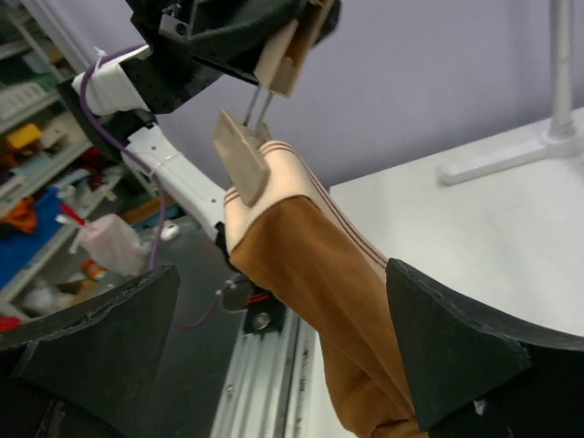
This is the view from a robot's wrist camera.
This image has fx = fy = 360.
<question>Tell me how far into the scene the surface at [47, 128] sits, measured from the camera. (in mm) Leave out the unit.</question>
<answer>2169</answer>
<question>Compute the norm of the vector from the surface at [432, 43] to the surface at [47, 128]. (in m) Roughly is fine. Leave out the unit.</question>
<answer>2.35</answer>
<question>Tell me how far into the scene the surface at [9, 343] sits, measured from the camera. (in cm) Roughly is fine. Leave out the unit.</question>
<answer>7</answer>
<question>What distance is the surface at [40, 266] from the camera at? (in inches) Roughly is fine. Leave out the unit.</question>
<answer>72</answer>
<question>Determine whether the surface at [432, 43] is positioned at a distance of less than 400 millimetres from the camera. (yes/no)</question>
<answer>no</answer>
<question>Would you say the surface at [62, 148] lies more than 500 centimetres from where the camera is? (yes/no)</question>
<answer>no</answer>
